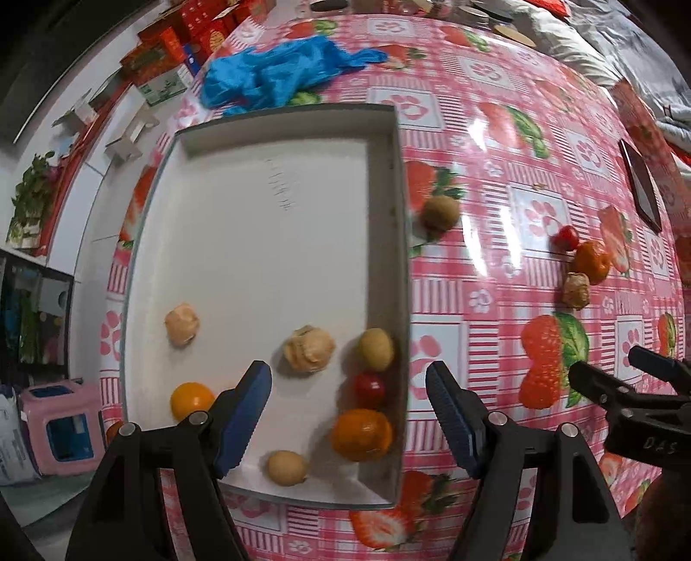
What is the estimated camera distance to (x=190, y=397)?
147 millimetres

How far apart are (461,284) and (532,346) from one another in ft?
0.258

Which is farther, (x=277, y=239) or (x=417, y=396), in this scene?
(x=277, y=239)

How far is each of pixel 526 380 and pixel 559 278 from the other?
0.306 ft

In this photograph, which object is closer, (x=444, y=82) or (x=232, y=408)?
(x=232, y=408)

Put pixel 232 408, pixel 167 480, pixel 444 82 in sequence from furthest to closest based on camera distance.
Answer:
pixel 444 82 > pixel 167 480 > pixel 232 408

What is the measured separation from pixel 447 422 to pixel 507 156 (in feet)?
0.815

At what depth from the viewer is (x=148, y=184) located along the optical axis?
184mm

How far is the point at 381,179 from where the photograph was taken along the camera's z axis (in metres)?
0.198

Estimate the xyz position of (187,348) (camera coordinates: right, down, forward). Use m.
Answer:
(-0.127, 0.043, 0.180)

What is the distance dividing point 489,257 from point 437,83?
8.82 inches

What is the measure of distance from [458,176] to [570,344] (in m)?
0.177

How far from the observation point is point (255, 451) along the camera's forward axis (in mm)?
163

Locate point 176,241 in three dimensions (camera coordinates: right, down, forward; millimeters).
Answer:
(-153, -47, 198)

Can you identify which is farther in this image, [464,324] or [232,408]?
[464,324]

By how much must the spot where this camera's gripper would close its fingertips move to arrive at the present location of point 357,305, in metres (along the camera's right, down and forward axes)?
(0.007, -0.027, 0.050)

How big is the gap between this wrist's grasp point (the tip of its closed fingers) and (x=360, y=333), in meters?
0.048

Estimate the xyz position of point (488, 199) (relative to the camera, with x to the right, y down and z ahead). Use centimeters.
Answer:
(11.9, -8.1, 19.5)

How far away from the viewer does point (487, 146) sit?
0.206 m

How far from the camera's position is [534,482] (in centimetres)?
14.5

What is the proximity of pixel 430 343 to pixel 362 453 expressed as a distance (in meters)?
0.087

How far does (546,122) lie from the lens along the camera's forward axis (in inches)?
8.37

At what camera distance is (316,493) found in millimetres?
140

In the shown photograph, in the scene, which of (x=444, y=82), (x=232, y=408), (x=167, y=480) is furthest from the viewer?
(x=444, y=82)

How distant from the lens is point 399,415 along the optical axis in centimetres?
14.5

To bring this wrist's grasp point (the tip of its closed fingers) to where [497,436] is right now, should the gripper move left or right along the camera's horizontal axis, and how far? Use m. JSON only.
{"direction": "right", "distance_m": 0.045}

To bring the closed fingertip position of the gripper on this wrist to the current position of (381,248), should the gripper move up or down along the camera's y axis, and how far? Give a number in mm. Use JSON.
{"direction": "up", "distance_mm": 68}
